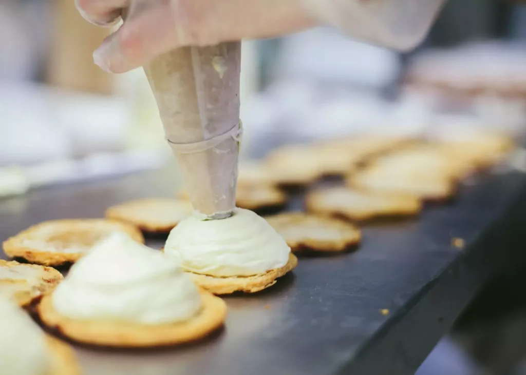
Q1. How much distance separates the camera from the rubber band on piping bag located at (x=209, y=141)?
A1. In this image, the depth of the rubber band on piping bag located at (x=209, y=141) is roughly 394 mm.

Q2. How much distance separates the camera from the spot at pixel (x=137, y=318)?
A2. In this image, the depth of the spot at pixel (x=137, y=318) is roughly 354 mm.

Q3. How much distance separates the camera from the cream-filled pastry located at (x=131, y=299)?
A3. In this image, the depth of the cream-filled pastry located at (x=131, y=299) is roughly 355 mm.

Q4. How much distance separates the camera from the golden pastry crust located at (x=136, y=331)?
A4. In this image, the depth of the golden pastry crust located at (x=136, y=331) is roughly 348 mm.

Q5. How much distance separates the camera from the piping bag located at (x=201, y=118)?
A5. In this image, the depth of the piping bag located at (x=201, y=118) is roughly 388 mm.

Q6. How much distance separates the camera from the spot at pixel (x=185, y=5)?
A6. In this image, the depth of the spot at pixel (x=185, y=5) is roughly 351 mm.

